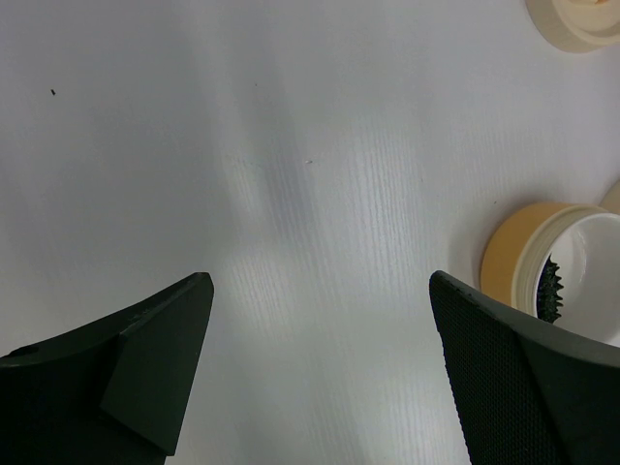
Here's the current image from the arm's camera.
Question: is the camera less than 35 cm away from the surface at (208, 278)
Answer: yes

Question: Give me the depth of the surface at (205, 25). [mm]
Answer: Estimated at 220 mm.

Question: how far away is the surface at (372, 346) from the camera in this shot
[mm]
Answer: Somewhere near 290 mm.

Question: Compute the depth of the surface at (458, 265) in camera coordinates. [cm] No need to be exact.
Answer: 30 cm.

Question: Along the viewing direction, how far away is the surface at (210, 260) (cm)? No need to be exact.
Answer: 24 cm, roughly.

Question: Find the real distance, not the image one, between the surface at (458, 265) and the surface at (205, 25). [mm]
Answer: Estimated: 245 mm.

